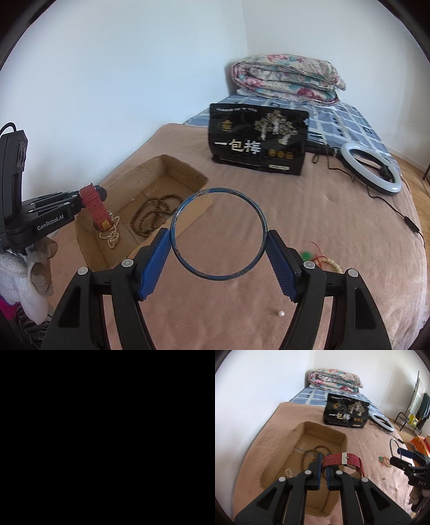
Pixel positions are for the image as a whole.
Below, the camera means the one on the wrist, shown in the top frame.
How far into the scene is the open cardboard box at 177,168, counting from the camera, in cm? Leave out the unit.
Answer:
36.2
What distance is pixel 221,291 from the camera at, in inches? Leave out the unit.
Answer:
8.1
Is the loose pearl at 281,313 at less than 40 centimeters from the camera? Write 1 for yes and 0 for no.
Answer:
1
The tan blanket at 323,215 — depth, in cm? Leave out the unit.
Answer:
27.5
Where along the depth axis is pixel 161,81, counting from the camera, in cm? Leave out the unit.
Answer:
53.6
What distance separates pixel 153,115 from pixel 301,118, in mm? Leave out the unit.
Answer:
520
